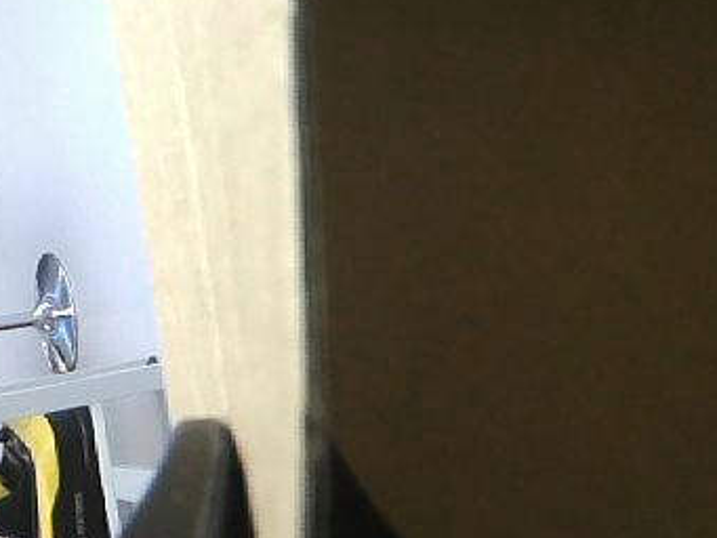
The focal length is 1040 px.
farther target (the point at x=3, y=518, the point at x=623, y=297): the point at x=3, y=518
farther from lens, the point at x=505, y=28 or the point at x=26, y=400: the point at x=26, y=400
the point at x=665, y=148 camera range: 0.16 metres
